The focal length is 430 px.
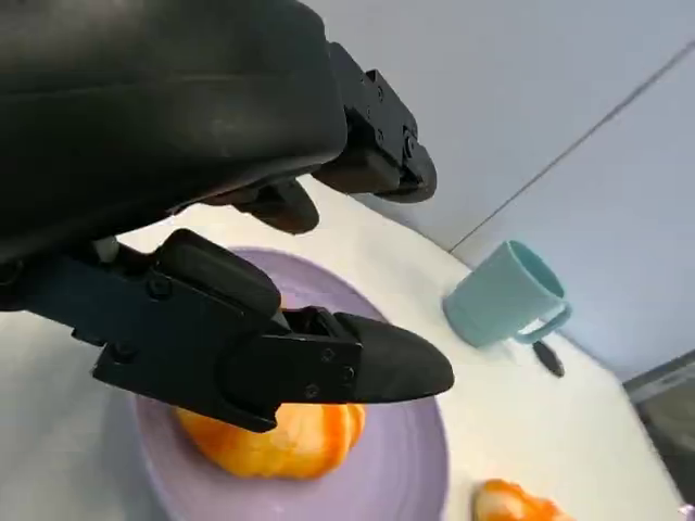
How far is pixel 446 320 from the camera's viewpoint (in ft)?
1.503

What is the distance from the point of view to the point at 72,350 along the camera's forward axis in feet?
0.667

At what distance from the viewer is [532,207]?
1.701 feet

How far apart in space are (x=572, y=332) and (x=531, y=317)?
0.285m

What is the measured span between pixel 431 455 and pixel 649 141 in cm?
40.5

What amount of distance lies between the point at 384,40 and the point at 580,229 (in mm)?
327

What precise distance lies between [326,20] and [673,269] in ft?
1.716

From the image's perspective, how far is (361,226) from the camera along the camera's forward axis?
47.8cm

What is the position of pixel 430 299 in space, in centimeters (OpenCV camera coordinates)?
(8.4, 4.0, 46.7)

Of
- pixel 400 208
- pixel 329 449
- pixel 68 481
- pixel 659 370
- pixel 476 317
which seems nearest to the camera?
pixel 68 481

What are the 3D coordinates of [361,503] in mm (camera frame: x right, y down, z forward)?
(4, 136, 240)

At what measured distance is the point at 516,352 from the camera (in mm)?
512

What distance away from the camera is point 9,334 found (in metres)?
0.191

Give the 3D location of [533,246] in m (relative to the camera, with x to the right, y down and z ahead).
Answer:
(0.234, -0.020, 0.554)

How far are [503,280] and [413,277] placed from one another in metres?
0.100

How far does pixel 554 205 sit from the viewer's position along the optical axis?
51.2 centimetres

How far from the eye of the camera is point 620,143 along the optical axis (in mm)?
454

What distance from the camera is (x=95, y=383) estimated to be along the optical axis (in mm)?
199

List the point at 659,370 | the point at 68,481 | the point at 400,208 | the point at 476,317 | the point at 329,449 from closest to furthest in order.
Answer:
the point at 68,481 < the point at 329,449 < the point at 476,317 < the point at 400,208 < the point at 659,370

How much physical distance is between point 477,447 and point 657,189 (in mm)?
365

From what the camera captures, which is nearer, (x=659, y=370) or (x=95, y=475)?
(x=95, y=475)

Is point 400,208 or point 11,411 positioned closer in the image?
point 11,411

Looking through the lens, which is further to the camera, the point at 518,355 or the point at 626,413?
the point at 626,413
